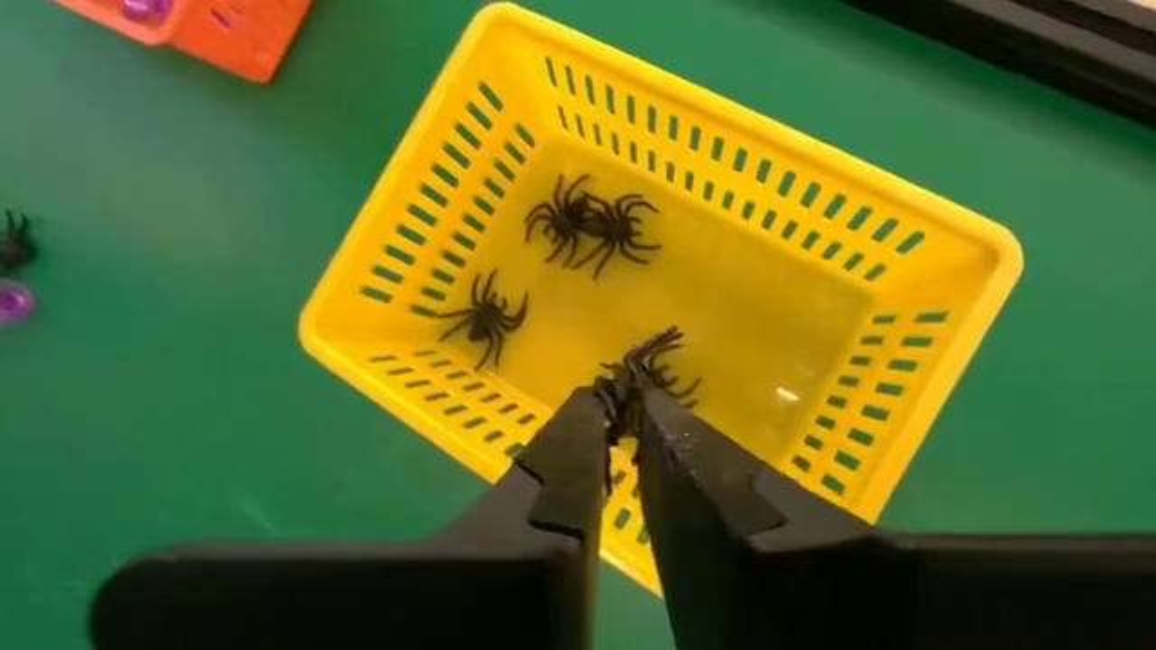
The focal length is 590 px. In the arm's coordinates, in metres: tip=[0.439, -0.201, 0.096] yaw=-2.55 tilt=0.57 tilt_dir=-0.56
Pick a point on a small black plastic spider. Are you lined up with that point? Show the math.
Small black plastic spider: pixel (488, 318)
Going straight down, the gripper lands at: (680, 420)
Error right in the image: about -0.065 m
Error up in the image: about 0.035 m
Image right, in the arm's axes = (cos(yaw), sin(yaw)) = (cos(-2.55), sin(-2.55)) = (-0.830, -0.558)
Image up, in the arm's axes = (-sin(yaw), cos(yaw)) = (0.558, -0.830)
Move = error right * image right + error up * image up = -0.065 * (-0.830, -0.558) + 0.035 * (0.558, -0.830) = (0.073, 0.007) m
Target = tip + move = (0.439, -0.201) + (0.073, 0.007) = (0.512, -0.194) m
Distance to move = sqrt(0.073^2 + 0.007^2) = 0.073 m
Lined up (within 0.02 m)? 0.073 >= 0.02, so no
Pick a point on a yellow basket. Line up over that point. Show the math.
Yellow basket: pixel (828, 278)
Going straight down, the gripper lands at: (680, 420)
Error right in the image: about 0.048 m
Error up in the image: about 0.045 m
Image right, in the arm's axes = (cos(yaw), sin(yaw)) = (cos(-2.55), sin(-2.55)) = (-0.830, -0.558)
Image up, in the arm's axes = (-sin(yaw), cos(yaw)) = (0.558, -0.830)
Move = error right * image right + error up * image up = 0.048 * (-0.830, -0.558) + 0.045 * (0.558, -0.830) = (-0.015, -0.064) m
Target = tip + move = (0.439, -0.201) + (-0.015, -0.064) = (0.424, -0.265) m
Distance to move = sqrt((-0.015)^2 + (-0.064)^2) = 0.066 m
Lined up before moving (within 0.02 m)? 0.066 >= 0.02, so no
